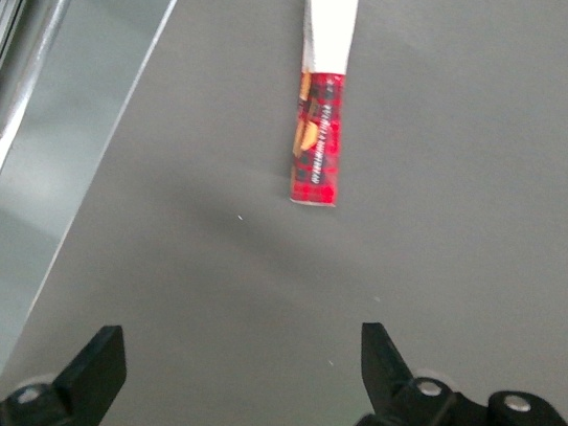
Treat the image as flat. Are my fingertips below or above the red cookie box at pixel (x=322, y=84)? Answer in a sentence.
The fingertips appear below the red cookie box at pixel (x=322, y=84) in the image.

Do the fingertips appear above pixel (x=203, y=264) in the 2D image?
No.

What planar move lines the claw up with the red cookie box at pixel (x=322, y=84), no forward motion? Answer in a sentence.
Depth aside, aligning with the red cookie box needs a move of 5.9 centimetres right and 11.8 centimetres up.

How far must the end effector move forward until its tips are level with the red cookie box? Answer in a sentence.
Along the tool axis, the red cookie box sits beyond the tool tip by 20.8 centimetres.

